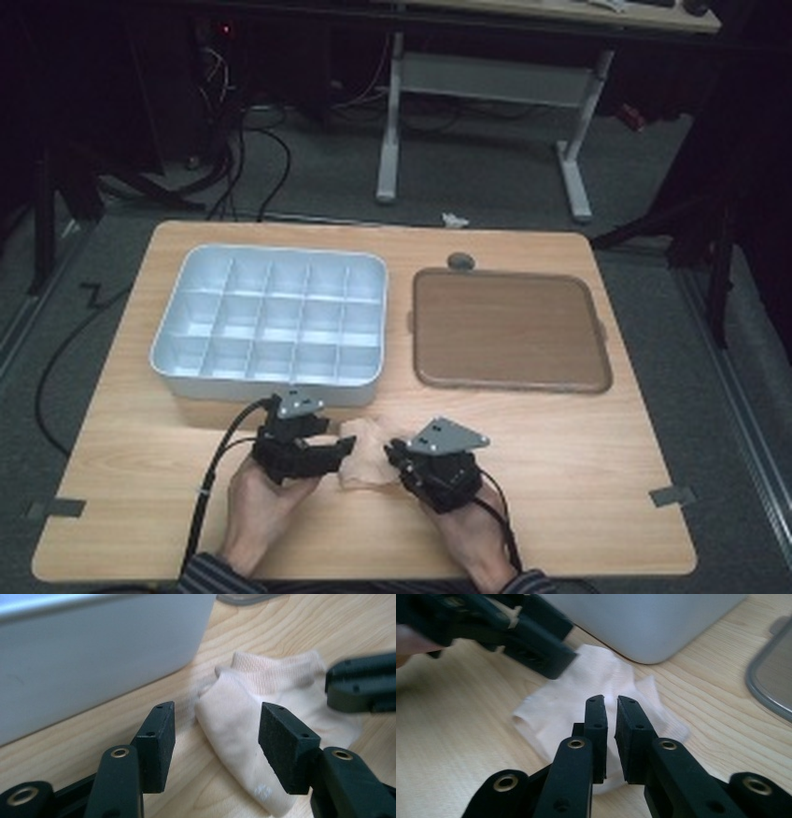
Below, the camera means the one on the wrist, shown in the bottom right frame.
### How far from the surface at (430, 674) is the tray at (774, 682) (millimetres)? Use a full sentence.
The estimated distance from the surface at (430, 674) to the tray at (774, 682) is 304 millimetres.

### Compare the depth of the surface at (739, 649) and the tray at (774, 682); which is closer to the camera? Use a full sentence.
Of the surface at (739, 649) and the tray at (774, 682), nearest the camera position is the tray at (774, 682).

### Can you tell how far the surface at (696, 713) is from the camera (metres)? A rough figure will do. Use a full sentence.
In this image, the depth of the surface at (696, 713) is roughly 0.16 metres.

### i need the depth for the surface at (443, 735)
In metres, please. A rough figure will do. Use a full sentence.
The surface at (443, 735) is at a depth of 0.15 metres.

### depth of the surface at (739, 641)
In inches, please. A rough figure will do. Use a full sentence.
The camera is separated from the surface at (739, 641) by 8 inches.

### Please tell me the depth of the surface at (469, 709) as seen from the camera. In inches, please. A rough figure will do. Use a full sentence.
The depth of the surface at (469, 709) is 6 inches.

